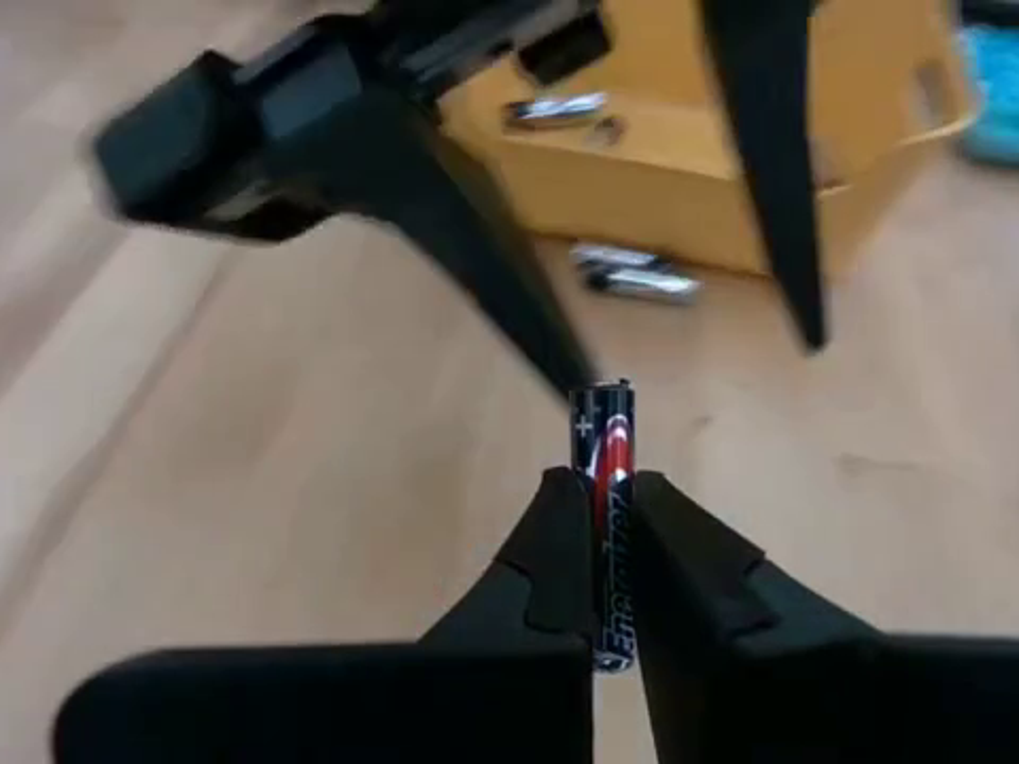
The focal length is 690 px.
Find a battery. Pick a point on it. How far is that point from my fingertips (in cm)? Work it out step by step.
Where the fingertips would meet: at (605, 503), depth ≈ 10.9 cm
Battery: at (603, 402), depth ≈ 9.9 cm
Ahead = object depth - fingertip depth = 9.9 - 10.9 = -1.0 cm
Right of the fingertips ≈ -0.1 cm
Down from the fingertips ≈ -1.6 cm
Total distance = sqrt(ahead^2 + right^2 + down^2) = sqrt((-1.0)^2 + (-0.1)^2 + (-1.6)^2) = 1.9 cm
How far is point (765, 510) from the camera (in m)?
0.21
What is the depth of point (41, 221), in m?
0.28
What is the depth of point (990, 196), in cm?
33.4
